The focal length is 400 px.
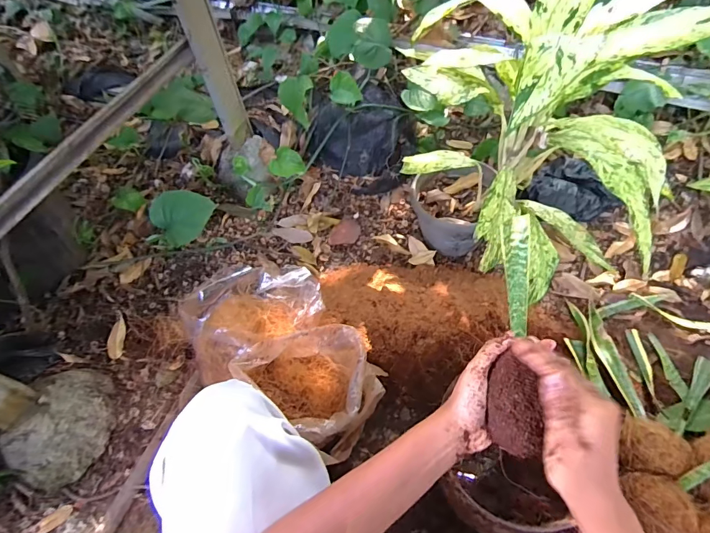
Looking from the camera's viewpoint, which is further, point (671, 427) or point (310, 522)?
point (671, 427)

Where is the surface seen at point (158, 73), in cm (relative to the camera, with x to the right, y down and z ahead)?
(-44.1, -43.1, 90.4)

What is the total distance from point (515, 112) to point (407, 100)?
24.71 inches

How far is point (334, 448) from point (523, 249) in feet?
1.82

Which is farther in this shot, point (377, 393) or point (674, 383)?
point (674, 383)

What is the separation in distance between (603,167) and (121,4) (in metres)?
1.89

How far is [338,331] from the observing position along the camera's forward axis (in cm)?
75.0

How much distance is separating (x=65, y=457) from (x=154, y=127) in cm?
98.4

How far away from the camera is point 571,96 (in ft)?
2.46

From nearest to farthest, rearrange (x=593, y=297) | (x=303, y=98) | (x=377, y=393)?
(x=377, y=393), (x=593, y=297), (x=303, y=98)

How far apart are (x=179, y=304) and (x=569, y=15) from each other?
39.08 inches

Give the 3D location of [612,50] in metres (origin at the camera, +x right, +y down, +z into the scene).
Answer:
(0.375, -0.315, 0.589)

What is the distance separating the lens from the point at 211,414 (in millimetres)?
437

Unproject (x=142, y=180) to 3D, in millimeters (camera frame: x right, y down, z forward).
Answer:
(-673, -272, 1275)

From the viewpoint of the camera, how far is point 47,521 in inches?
29.23

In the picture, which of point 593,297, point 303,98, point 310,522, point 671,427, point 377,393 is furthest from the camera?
point 303,98

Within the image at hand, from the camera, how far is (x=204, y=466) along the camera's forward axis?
41.8 centimetres

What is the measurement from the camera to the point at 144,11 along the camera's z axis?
68.01 inches

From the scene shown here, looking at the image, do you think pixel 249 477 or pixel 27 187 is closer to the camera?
pixel 249 477

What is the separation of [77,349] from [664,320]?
134.7cm

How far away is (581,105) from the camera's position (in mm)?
1268

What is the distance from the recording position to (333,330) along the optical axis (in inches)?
29.58

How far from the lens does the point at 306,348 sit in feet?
2.61
